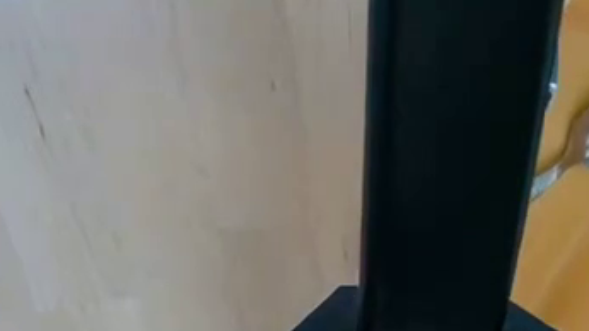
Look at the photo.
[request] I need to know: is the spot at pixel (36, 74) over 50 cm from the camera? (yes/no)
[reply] No
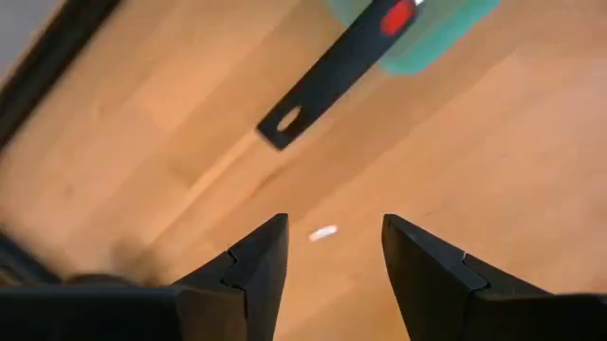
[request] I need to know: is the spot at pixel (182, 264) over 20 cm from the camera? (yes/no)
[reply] Yes
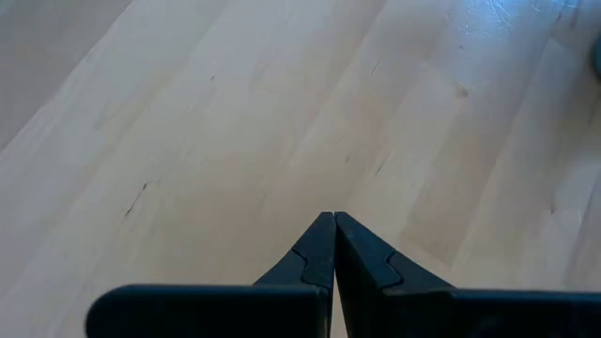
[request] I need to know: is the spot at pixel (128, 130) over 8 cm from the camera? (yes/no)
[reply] Yes
